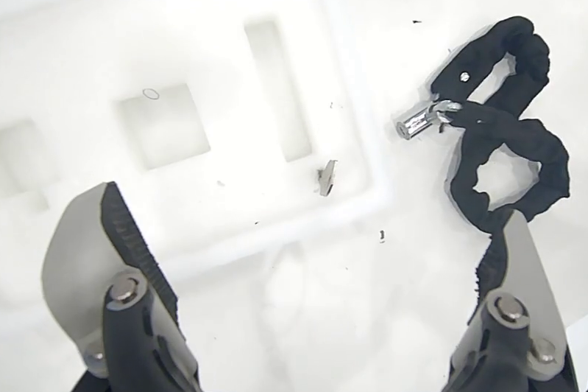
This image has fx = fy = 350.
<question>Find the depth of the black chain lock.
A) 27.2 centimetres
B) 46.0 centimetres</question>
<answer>A</answer>
